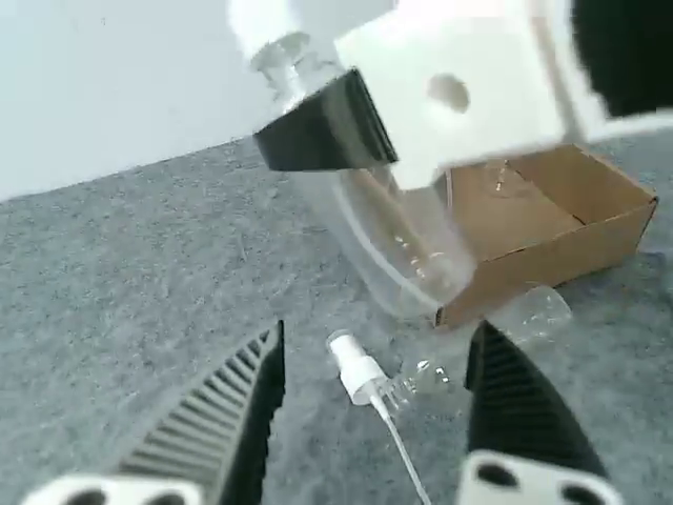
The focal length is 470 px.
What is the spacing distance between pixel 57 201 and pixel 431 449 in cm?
32.7

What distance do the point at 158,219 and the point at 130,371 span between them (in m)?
0.124

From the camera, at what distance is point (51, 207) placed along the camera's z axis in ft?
1.191

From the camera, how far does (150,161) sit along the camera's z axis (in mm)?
416

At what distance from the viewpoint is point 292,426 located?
0.749 ft

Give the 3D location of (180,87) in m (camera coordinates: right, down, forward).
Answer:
(-0.131, -0.143, 0.402)

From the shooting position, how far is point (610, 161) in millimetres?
345

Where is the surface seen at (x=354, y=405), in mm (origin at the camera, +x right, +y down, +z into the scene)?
(10, 73, 233)

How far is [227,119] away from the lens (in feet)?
1.396

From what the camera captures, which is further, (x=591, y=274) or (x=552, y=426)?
(x=591, y=274)

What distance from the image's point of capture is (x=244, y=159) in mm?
386

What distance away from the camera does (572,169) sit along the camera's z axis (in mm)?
305

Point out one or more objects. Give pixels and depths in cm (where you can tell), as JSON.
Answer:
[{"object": "bare clear bottle", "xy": [514, 322]}, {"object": "long tube", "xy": [396, 435], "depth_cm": 22.2}]

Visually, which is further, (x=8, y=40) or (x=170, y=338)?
(x=8, y=40)

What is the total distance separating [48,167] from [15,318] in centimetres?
15.5

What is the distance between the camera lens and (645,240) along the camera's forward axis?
0.945 ft

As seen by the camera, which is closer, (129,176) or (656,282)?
(656,282)

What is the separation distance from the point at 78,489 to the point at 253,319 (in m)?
0.202
